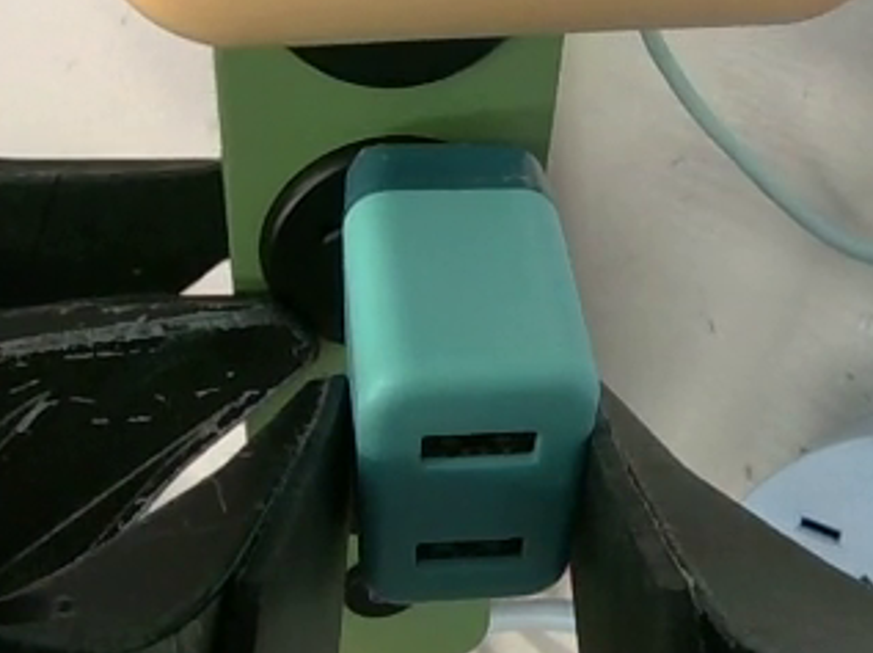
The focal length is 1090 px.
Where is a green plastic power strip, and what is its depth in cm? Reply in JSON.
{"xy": [287, 114], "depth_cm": 14.1}
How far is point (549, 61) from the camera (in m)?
0.140
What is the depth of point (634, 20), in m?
0.103
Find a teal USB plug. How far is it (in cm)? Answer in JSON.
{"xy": [477, 389], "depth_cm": 11.4}
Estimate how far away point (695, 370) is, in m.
0.239
